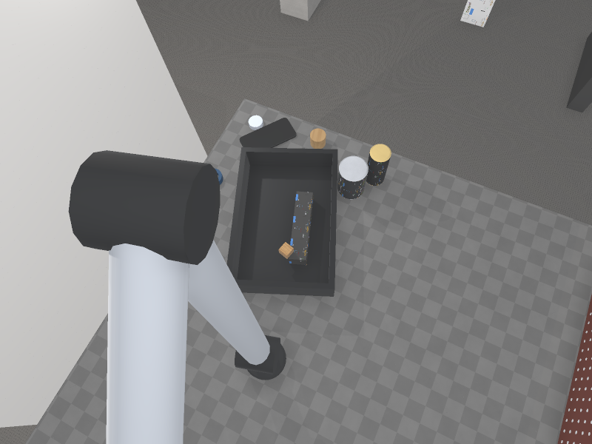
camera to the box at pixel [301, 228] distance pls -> 42.6 in
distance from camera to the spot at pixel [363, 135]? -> 90.9 in
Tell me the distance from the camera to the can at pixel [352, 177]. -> 41.7 in
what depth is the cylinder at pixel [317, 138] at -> 47.0 in
